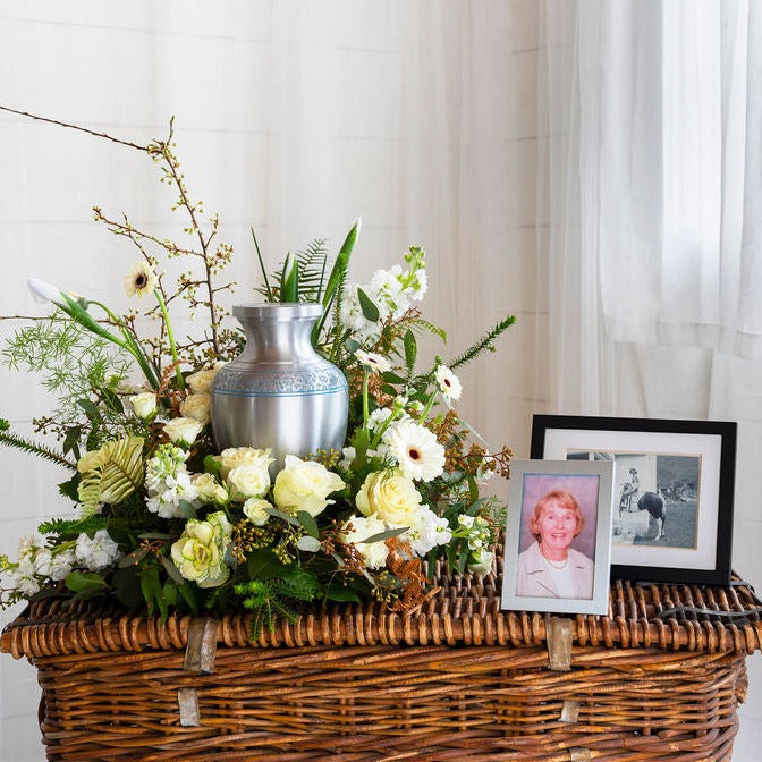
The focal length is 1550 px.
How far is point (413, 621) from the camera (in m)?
1.80
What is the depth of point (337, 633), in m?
1.79
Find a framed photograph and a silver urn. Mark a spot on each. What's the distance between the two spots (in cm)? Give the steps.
Framed photograph: pixel (658, 490), depth ≈ 197.7 cm
Silver urn: pixel (279, 387), depth ≈ 186.7 cm
Offset across the image ≈ 49.3 cm
Depth offset = 197.7 − 186.7 = 11.0 cm
Distance = √(offset across the image² + depth offset²) = √(49.3² + 11.0²) = 50.5 cm
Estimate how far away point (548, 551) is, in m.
1.86
